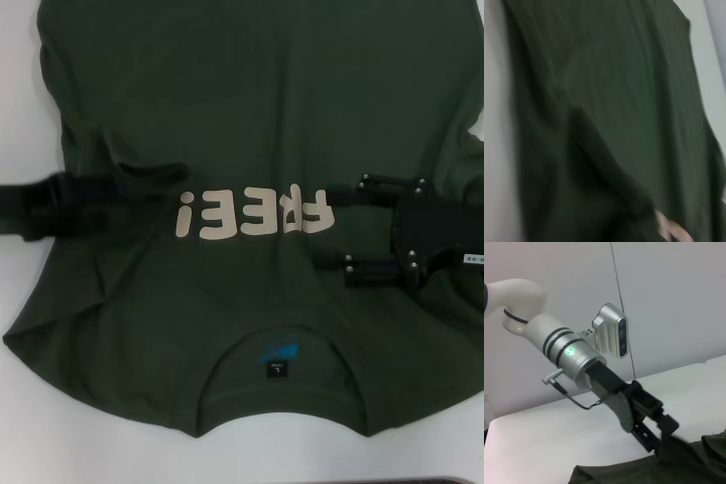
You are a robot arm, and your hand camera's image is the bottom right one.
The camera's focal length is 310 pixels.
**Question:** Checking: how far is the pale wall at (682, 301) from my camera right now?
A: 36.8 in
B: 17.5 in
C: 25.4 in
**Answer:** A

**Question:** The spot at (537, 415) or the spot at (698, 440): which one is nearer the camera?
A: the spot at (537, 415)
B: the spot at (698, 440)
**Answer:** B

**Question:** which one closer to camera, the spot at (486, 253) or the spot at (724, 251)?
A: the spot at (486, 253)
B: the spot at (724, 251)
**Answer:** A

